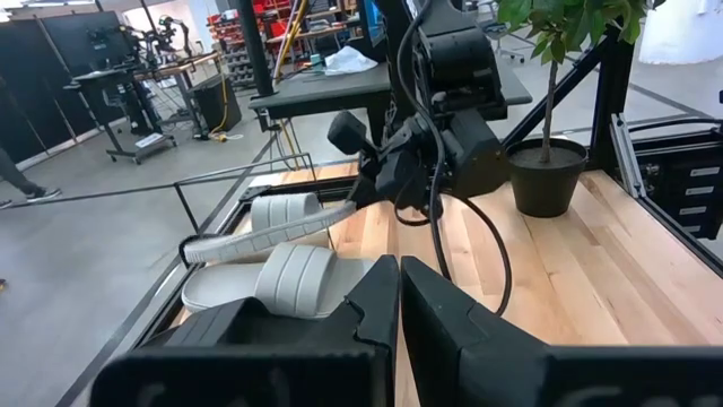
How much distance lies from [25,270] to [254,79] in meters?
2.57

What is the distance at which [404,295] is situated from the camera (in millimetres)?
88

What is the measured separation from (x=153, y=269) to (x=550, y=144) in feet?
7.64

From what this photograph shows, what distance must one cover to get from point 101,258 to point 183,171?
51.71 inches

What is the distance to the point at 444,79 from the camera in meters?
0.37

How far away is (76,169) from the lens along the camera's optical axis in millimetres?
4254

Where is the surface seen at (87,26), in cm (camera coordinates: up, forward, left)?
(187.0, 375.3, 287.3)

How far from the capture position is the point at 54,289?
7.305 feet

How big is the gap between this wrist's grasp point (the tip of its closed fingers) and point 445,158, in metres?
0.28

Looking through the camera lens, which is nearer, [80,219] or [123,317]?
[123,317]

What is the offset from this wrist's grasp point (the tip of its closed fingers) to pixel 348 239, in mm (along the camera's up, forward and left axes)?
(-37, 533, 38)

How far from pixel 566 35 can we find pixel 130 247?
2815 millimetres

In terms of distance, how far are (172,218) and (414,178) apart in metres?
2.80

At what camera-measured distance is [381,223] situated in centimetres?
66.5

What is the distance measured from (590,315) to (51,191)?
4808mm

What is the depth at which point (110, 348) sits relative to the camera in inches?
67.61

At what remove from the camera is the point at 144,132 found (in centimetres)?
435.1

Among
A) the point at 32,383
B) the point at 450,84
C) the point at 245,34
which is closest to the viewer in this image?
the point at 450,84

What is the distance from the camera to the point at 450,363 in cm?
6.1

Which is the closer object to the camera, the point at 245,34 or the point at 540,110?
the point at 540,110

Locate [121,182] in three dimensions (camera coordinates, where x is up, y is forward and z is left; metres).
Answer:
(0.241, 3.584, 2.402)

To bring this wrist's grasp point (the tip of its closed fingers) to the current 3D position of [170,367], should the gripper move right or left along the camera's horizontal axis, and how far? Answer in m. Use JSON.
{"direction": "left", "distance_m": 0.029}

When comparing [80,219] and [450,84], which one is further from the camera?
[80,219]

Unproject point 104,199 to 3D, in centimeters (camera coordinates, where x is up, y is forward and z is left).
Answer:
(6.8, 329.7, 236.6)

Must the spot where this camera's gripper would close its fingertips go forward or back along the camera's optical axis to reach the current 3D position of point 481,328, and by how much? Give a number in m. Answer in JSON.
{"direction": "back", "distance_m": 0.046}

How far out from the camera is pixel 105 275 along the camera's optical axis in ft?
7.41

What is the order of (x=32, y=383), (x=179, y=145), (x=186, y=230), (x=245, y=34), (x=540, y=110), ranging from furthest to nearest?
(x=179, y=145)
(x=186, y=230)
(x=32, y=383)
(x=245, y=34)
(x=540, y=110)
